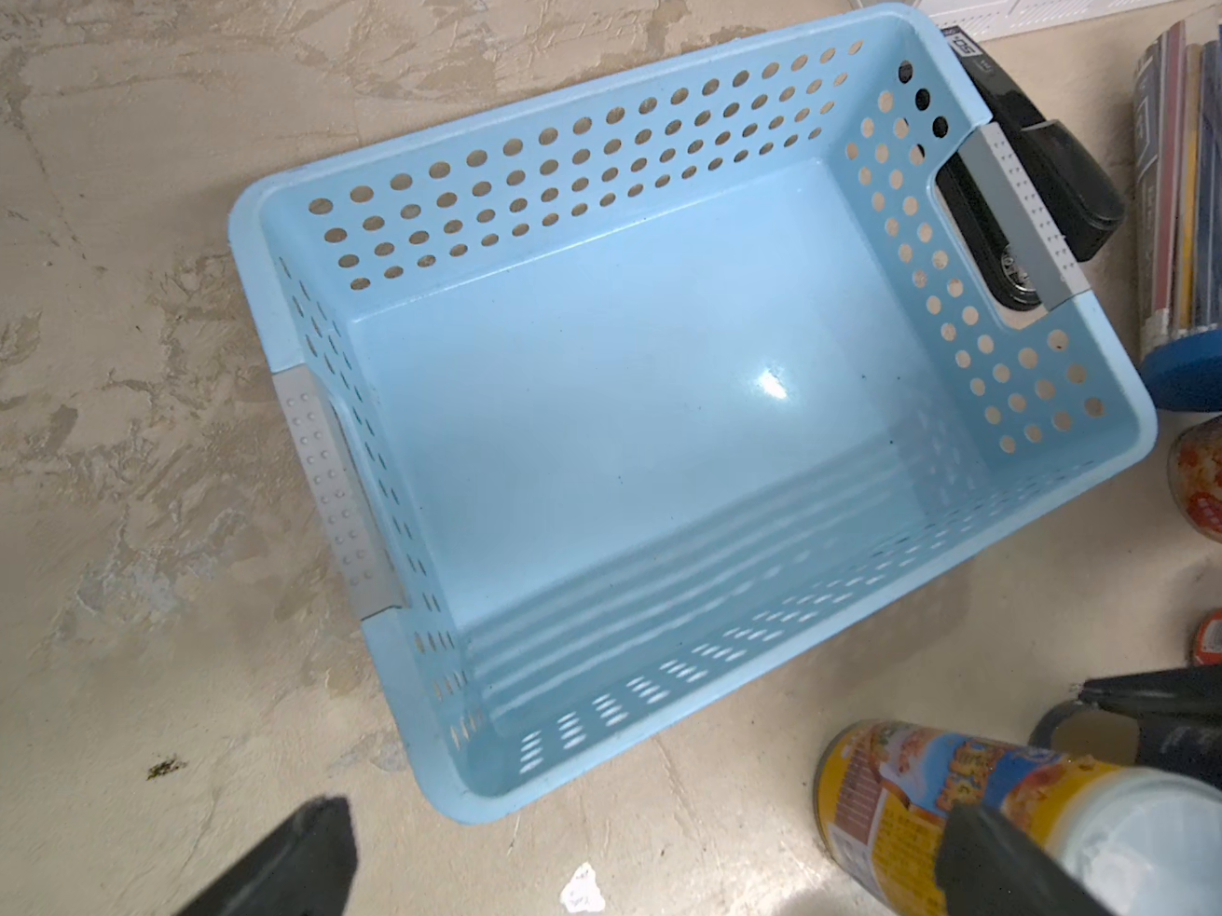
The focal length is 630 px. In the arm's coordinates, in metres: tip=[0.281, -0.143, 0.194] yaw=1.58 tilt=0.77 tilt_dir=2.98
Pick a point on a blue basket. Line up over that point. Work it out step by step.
Blue basket: pixel (666, 396)
Where the gripper would land: (608, 762)
Gap right in the picture: about 0.031 m
Gap up in the picture: about 0.144 m
Picture right, in the arm's axes = (cos(yaw), sin(yaw)) = (cos(1.58), sin(1.58)) = (-0.009, 1.000)
Picture up, in the arm's axes = (-sin(yaw), cos(yaw)) = (-1.000, -0.009)
Move = gap right * picture right + gap up * picture up = 0.031 * (-0.009, 1.000) + 0.144 * (-1.000, -0.009) = (-0.144, 0.030) m
New position = tip + move = (0.281, -0.143) + (-0.144, 0.030) = (0.137, -0.113) m
Distance to move = sqrt((-0.144)^2 + 0.030^2) = 0.147 m
Lined up to begin with (within 0.02 m)? 0.147 >= 0.02, so no
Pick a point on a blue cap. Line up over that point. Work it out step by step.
Blue cap: pixel (1219, 369)
Where the gripper would land: (608, 762)
Gap right in the picture: about 0.303 m
Gap up in the picture: about 0.158 m
Picture right, in the arm's axes = (cos(yaw), sin(yaw)) = (cos(1.58), sin(1.58)) = (-0.009, 1.000)
Picture up, in the arm's axes = (-sin(yaw), cos(yaw)) = (-1.000, -0.009)
Move = gap right * picture right + gap up * picture up = 0.303 * (-0.009, 1.000) + 0.158 * (-1.000, -0.009) = (-0.161, 0.302) m
New position = tip + move = (0.281, -0.143) + (-0.161, 0.302) = (0.120, 0.159) m
Distance to move = sqrt((-0.161)^2 + 0.302^2) = 0.342 m
Lined up to begin with (within 0.02 m)? 0.342 >= 0.02, so no
